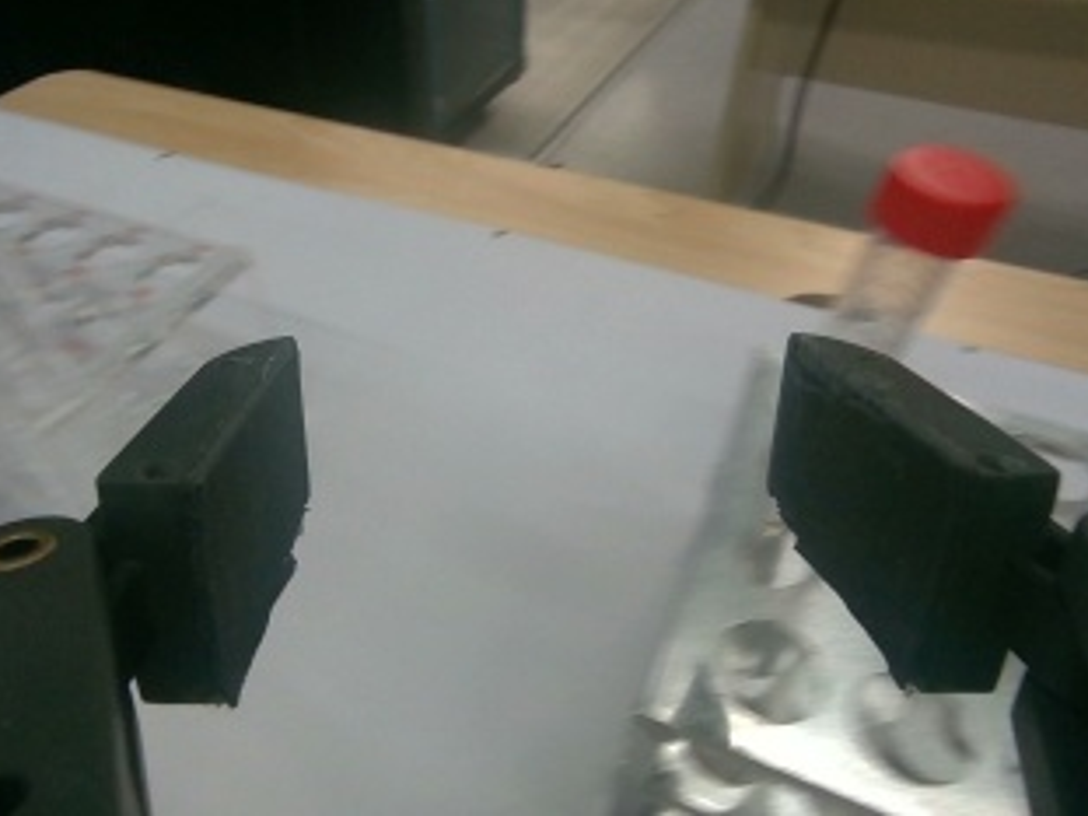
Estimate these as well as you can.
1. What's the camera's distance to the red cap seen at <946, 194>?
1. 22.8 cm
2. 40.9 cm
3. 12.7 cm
3.
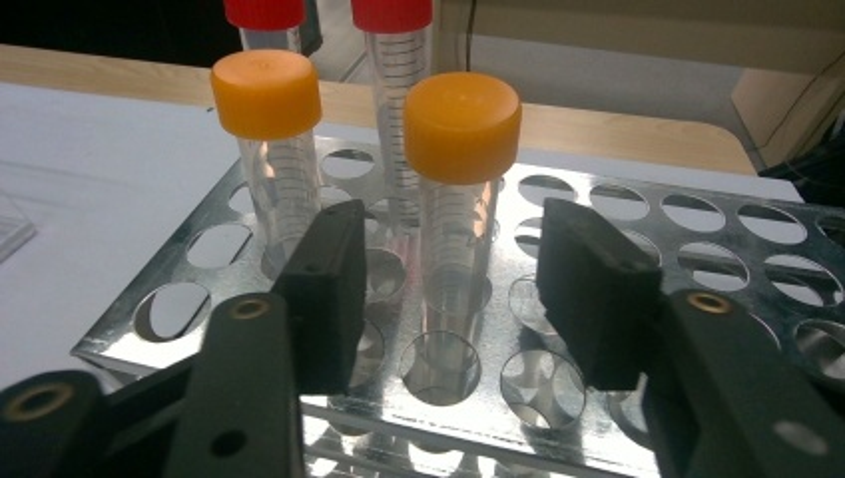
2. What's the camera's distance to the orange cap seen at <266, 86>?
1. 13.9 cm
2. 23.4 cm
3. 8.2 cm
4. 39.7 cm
3.
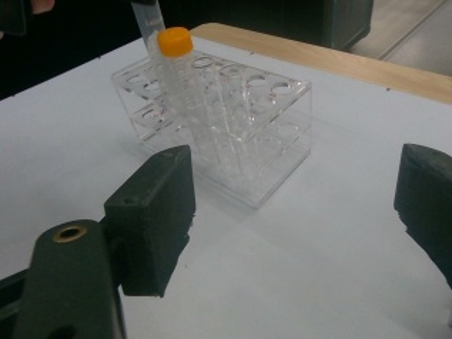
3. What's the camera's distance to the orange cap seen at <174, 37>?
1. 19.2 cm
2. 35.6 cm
1.
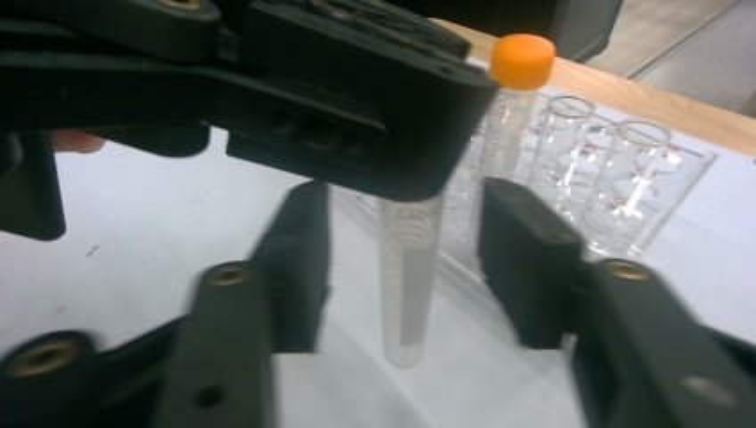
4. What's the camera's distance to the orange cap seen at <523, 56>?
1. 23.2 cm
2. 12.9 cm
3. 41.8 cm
2.
